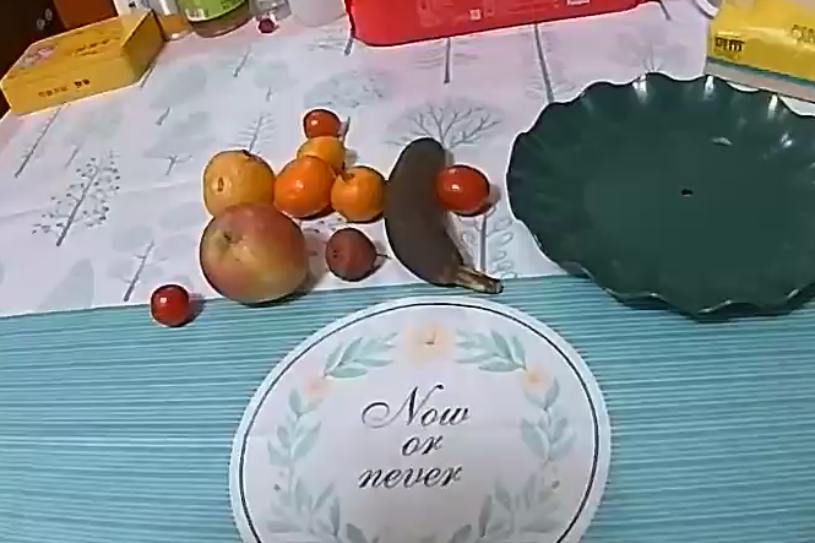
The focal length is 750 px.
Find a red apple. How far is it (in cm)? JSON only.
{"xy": [253, 253], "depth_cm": 43.6}
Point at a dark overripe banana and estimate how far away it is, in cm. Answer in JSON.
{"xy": [424, 228], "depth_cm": 46.6}
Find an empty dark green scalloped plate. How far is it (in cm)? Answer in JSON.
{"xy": [691, 191], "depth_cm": 48.4}
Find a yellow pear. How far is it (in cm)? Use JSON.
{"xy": [238, 182], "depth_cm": 49.9}
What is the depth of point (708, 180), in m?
0.490
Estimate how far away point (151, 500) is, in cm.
38.9
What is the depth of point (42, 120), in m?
0.715
